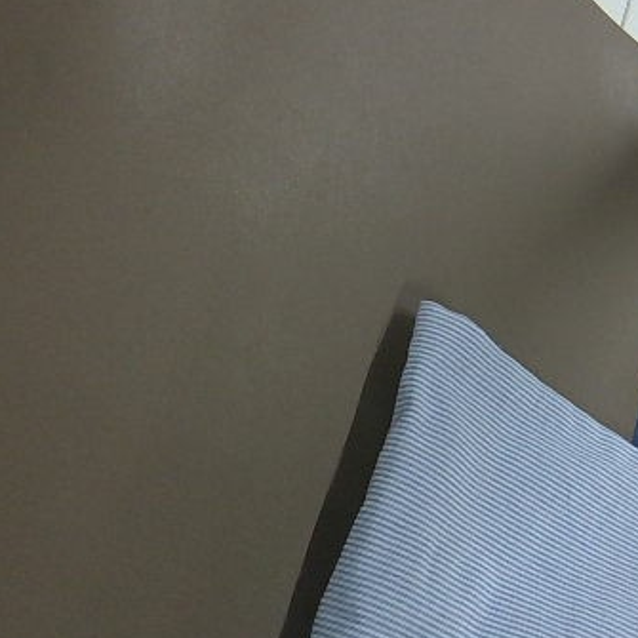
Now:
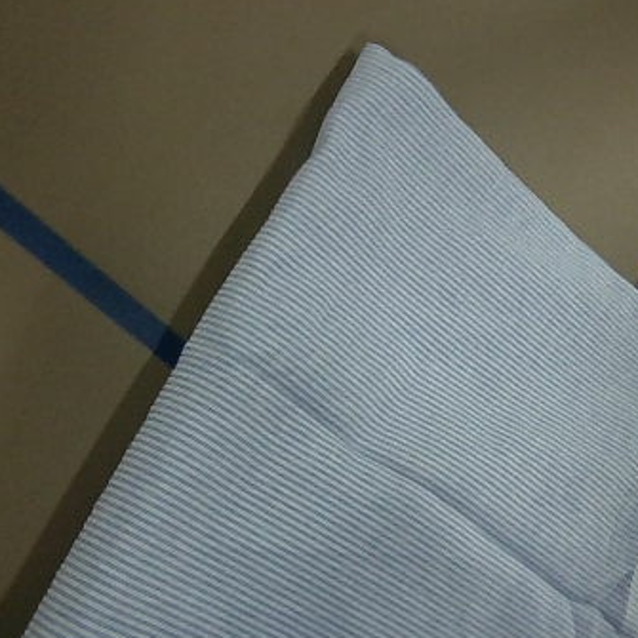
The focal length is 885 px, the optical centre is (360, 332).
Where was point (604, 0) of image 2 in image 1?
[552, 244]
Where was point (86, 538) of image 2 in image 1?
out of view
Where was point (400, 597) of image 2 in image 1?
out of view
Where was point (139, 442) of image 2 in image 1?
out of view
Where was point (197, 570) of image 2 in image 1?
out of view
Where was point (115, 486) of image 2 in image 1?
out of view
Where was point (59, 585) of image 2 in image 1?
out of view
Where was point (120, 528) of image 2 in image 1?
out of view
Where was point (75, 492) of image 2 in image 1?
out of view
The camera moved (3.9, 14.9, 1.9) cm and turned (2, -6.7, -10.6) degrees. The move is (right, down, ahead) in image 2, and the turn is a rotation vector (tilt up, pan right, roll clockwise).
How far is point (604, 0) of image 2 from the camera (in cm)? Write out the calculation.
Same point in image 1: (552, 244)
Lens distortion: small
Corrected for the turn = (552, 244) rotated by (-2, 6.7, 10.6) degrees = (673, 320)
Shift in y = 320 - 0 = 320 px
Pixels from centre = 320 - 332 = -12 px
Depth = (focal length · move down - pixels from centre · move ahead) / shift = (885 · 14.9 - (-12) · 1.9) / 320 = (13186.5 - (-22.8)) / 320 = 13209.3 / 320 = 41.3 cm
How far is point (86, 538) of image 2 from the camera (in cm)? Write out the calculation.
Same point in image 1: out of view, so can't triangulate
Depth by eye ≈ 27.8 cm
